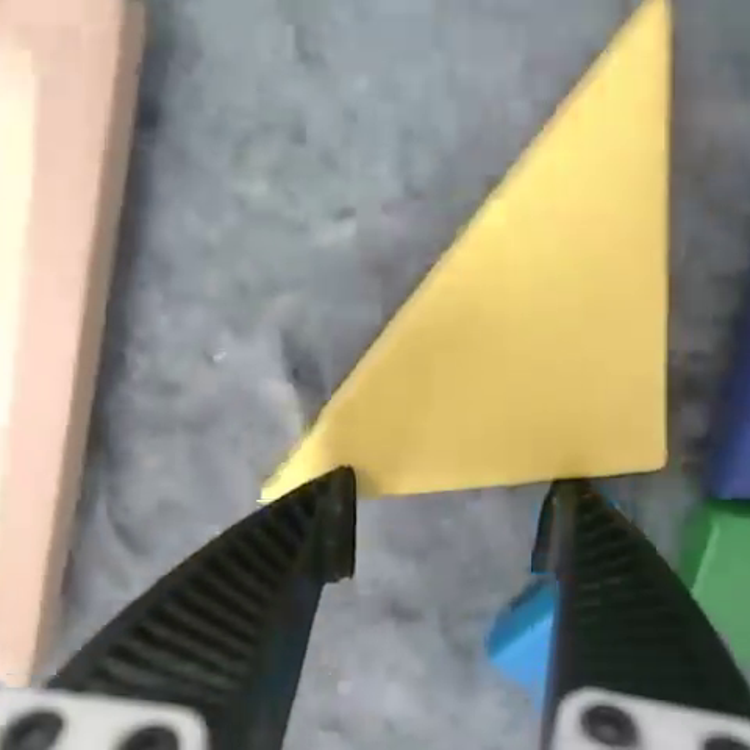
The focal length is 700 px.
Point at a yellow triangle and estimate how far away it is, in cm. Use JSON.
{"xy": [517, 371], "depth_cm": 11.1}
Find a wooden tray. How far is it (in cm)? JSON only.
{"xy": [8, 94], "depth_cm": 10.2}
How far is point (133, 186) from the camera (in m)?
0.11
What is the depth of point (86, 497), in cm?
13.2
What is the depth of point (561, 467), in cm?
11.8
